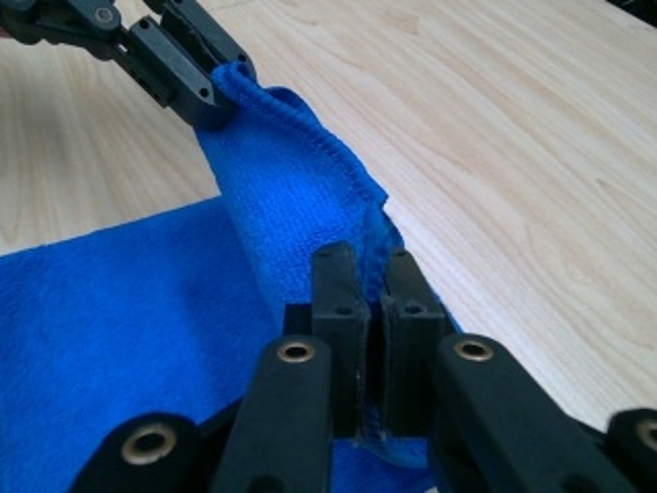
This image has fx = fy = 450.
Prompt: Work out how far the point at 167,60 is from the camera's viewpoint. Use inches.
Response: 5.7

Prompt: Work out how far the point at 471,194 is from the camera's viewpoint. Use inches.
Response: 9.6

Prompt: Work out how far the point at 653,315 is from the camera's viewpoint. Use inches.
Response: 8.0

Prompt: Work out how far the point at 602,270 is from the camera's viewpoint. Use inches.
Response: 8.6

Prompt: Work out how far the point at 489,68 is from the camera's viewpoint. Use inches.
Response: 12.4

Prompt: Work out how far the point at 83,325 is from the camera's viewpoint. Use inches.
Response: 7.3

